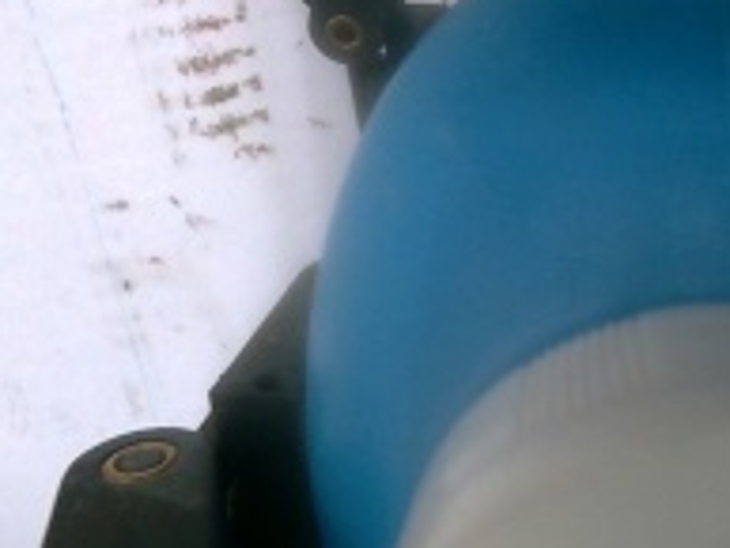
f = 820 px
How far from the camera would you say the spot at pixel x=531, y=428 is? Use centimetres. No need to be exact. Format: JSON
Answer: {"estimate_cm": 6}
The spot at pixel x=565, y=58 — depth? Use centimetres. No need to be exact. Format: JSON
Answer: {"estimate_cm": 8}
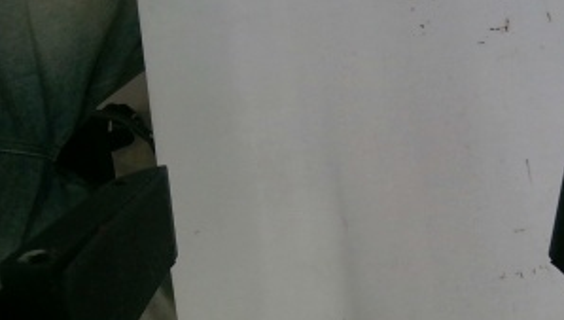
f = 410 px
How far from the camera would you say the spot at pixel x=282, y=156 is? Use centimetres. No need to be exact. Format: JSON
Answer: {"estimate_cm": 27}
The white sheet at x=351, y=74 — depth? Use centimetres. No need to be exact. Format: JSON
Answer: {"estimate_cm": 27}
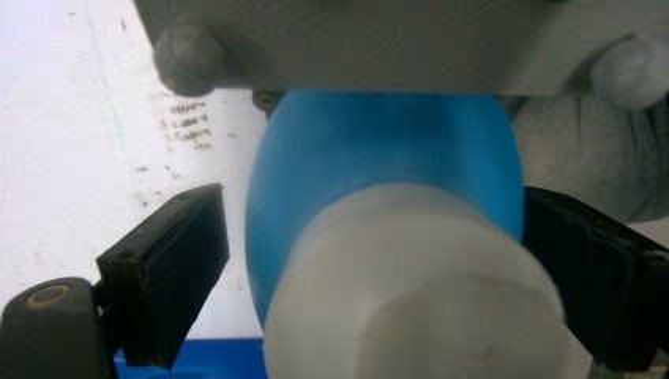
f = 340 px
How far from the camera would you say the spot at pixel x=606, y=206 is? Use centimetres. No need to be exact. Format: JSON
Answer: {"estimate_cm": 39}
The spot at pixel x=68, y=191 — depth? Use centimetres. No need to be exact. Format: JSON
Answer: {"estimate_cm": 30}
